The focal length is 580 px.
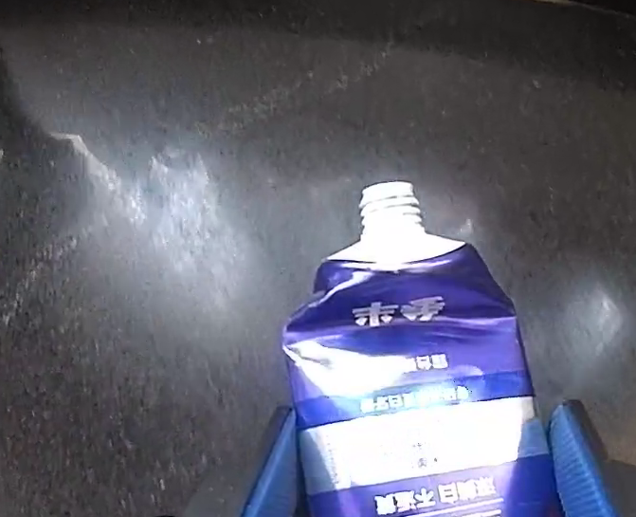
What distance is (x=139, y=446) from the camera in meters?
0.14

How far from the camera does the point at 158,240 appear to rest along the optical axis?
168mm

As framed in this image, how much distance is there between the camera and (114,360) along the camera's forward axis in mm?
151

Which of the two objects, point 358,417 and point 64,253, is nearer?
point 358,417

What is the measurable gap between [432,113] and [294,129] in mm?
44

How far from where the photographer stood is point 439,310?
0.11 meters

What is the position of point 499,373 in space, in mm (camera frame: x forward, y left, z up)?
(109, -35, -23)

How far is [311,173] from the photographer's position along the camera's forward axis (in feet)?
0.57

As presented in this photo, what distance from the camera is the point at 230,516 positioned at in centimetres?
8.4

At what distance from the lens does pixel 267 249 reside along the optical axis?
16.1cm

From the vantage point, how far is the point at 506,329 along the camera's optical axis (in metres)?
0.11

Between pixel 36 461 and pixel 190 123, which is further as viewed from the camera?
pixel 190 123

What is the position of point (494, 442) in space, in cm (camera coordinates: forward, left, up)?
(10.2, -3.2, -3.5)

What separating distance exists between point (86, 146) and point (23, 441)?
103 mm

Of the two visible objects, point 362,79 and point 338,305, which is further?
point 362,79

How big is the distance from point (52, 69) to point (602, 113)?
218 mm

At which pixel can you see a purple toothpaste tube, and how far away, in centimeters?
(435, 512), 9.7 centimeters

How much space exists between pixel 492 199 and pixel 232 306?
0.253 feet
